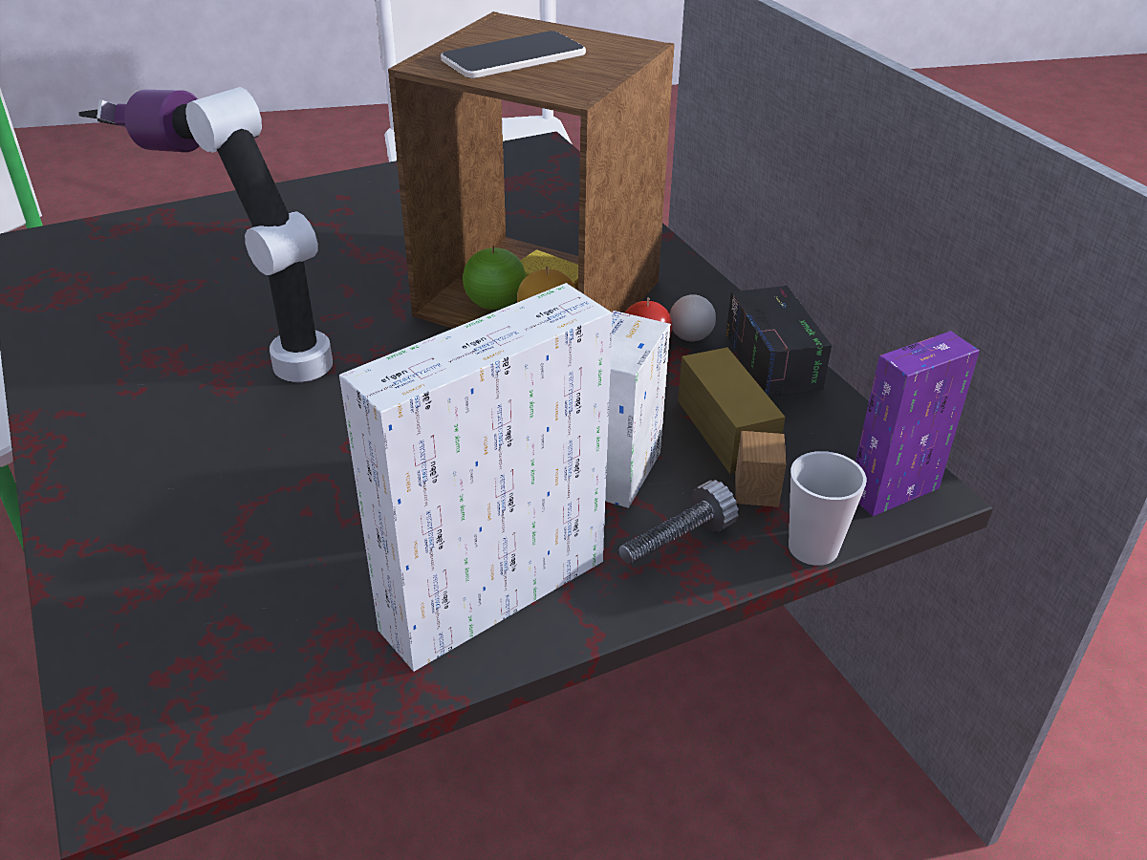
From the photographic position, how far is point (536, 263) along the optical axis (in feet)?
4.61

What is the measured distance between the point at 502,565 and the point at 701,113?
46.02 inches

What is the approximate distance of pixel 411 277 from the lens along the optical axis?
1326 mm

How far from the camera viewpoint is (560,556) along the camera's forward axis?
975 mm

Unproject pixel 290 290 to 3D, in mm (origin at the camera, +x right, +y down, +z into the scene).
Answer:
(-312, -153, 1185)

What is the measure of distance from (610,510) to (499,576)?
0.616 feet

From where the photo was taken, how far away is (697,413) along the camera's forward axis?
1.18 meters

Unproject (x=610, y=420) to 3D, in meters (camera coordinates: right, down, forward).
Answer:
(0.035, -0.009, 1.027)

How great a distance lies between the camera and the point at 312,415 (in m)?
1.20

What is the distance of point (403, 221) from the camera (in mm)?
1280

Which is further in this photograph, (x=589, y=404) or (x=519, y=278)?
(x=519, y=278)

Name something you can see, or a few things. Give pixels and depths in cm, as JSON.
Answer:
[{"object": "ball", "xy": [692, 317], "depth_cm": 128.5}]

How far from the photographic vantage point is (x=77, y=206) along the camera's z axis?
3.30m

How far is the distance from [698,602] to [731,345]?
0.43 m

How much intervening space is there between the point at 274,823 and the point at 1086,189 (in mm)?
1439

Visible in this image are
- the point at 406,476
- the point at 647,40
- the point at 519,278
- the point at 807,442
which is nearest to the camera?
the point at 406,476

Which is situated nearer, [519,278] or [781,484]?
[781,484]

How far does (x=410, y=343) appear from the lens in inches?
51.76
